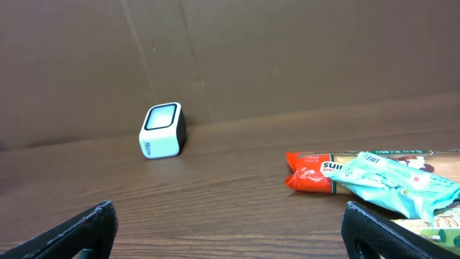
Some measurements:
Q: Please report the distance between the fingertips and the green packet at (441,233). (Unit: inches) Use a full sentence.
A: The green packet at (441,233) is located 8.9 in from the end effector's fingertips.
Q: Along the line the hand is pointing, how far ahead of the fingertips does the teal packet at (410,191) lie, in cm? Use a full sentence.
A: The along-axis distance from the fingertips to the teal packet at (410,191) works out to 12.5 cm.
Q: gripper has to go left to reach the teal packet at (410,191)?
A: nope
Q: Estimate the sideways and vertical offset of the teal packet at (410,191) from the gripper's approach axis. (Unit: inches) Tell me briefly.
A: It's 7.6 in to the right and 3.6 in down.
